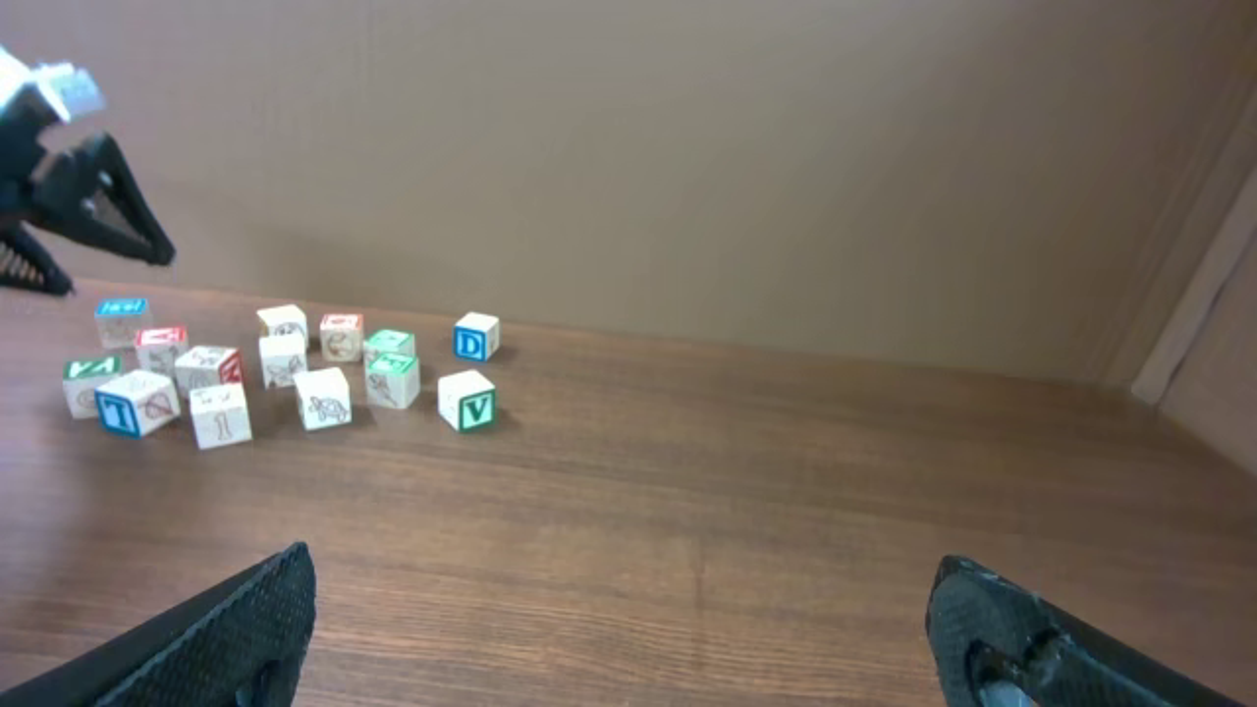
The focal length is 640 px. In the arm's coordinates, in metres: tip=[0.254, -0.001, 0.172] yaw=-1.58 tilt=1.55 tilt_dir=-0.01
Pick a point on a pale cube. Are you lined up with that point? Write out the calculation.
Pale cube: at (217, 403)
Going straight down, the gripper lands: below the image
Offset right in the image ≈ -0.239 m
Offset up in the image ≈ 0.270 m
Image right, in the arm's axes = (cos(yaw), sin(yaw)) = (cos(-1.58), sin(-1.58)) = (-0.009, -1.000)
Image up, in the arm's axes = (-sin(yaw), cos(yaw)) = (1.000, -0.009)
Move = offset right × image right + offset up × image up = -0.239 × (-0.009, -1.000) + 0.270 × (1.000, -0.009) = (0.272, 0.237) m
Goal = tip + move = (0.254, -0.001) + (0.272, 0.237) = (0.526, 0.236) m
Distance to move = √(0.272² + 0.237²) = 0.361 m
Lined up (within 0.02 m)? 0.361 ≥ 0.02, so no
